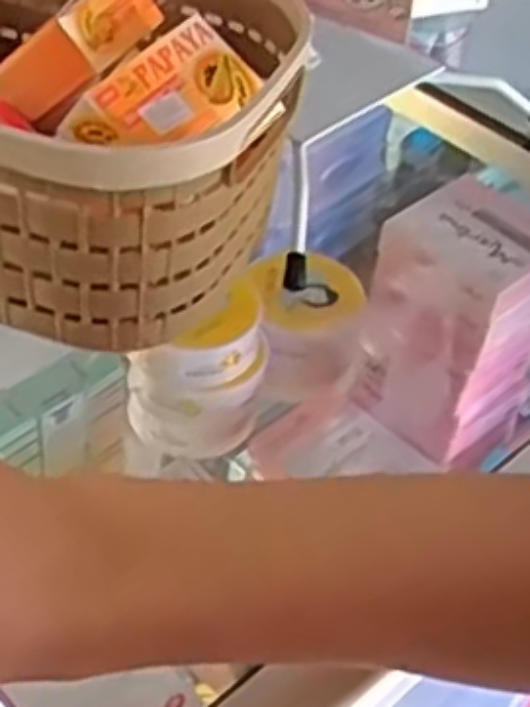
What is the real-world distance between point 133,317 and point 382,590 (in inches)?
6.60

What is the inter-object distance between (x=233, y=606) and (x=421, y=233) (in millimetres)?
352

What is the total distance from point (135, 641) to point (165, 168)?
0.542 feet

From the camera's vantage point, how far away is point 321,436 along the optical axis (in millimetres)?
659

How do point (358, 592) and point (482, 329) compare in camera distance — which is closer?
point (358, 592)

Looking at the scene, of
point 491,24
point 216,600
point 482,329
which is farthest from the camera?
point 491,24

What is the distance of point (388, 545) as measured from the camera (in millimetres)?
300

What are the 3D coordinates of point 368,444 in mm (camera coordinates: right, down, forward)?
(60, 53, 659)

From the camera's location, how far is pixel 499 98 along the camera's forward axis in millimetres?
569

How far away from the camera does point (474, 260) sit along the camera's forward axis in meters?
0.583

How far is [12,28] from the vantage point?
20.77 inches

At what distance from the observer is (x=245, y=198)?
43.3 centimetres

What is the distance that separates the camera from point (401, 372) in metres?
0.644

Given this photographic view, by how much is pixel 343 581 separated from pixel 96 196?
0.530 ft

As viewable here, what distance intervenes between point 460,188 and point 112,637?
40.5 centimetres

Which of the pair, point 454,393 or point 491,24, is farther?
point 491,24

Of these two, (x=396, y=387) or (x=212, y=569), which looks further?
(x=396, y=387)

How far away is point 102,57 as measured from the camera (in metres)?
0.426

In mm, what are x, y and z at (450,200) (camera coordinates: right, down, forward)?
(100, -83, 608)

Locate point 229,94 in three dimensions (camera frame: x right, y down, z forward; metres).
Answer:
(-0.013, -0.096, 0.417)

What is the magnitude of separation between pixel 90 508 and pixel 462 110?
1.251 ft

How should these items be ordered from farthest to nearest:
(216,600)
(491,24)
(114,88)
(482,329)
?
(491,24)
(482,329)
(114,88)
(216,600)

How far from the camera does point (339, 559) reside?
0.958ft
